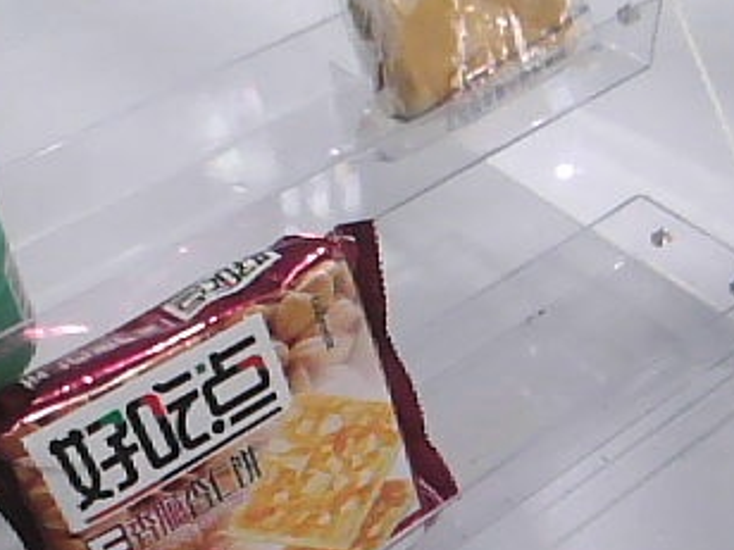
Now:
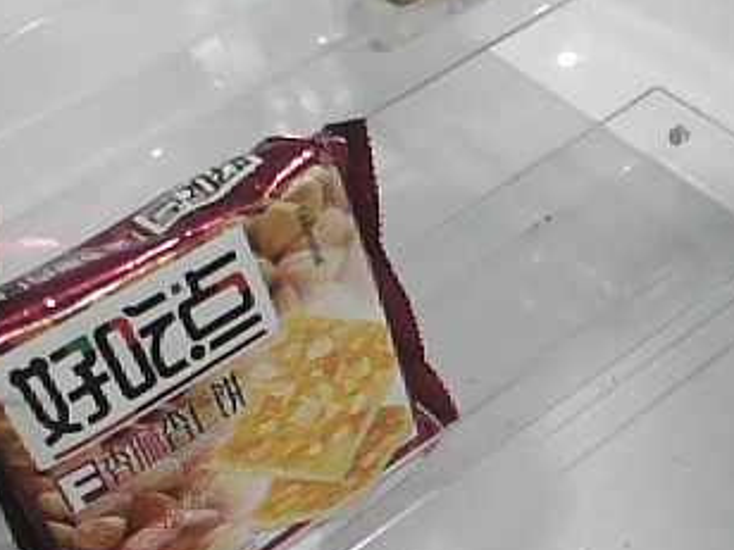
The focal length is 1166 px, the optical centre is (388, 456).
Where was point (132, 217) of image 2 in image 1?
[161, 306]
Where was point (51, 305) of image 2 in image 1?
[88, 382]
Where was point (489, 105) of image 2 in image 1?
[487, 211]
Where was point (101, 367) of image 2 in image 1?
[131, 439]
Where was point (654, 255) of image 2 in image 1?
[640, 347]
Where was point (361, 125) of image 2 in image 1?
[369, 225]
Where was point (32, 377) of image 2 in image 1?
[69, 447]
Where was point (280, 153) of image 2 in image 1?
[296, 249]
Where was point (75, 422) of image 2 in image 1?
[106, 489]
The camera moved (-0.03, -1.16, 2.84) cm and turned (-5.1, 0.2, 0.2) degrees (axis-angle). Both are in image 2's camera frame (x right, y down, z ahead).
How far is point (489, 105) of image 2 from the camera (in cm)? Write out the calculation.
Match in image 1: (487, 211)
Lens distortion: small
Corrected for the turn = (487, 211) rotated by (5.1, -0.2, -0.2) degrees = (484, 100)
Shift in x = 484 - 489 = -5 px, too small to triangulate
Estimated depth ≈ 53.9 cm
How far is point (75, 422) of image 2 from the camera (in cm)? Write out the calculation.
Match in image 1: (106, 489)
Lens distortion: small
Corrected for the turn = (106, 489) rotated by (5.1, -0.2, -0.2) degrees = (101, 386)
Shift in y = 386 - 422 = -36 px
Pixels from centre = 386 - 456 = -70 px
Depth = (focal length · move down - pixels from centre · move ahead) / shift = (1166 · (-1.16) - (-70) · 2.84) / (-36) = (-1352.56 - (-198.8)) / (-36) = -1153.76 / (-36) = 32.0 cm
